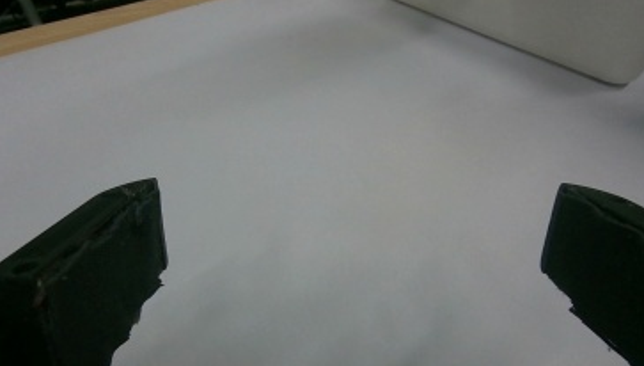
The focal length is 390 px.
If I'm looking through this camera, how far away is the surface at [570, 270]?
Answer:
Roughly 3.3 inches.
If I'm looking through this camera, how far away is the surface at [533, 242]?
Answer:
Roughly 8.4 inches.
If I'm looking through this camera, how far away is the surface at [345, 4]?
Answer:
Roughly 16.8 inches.
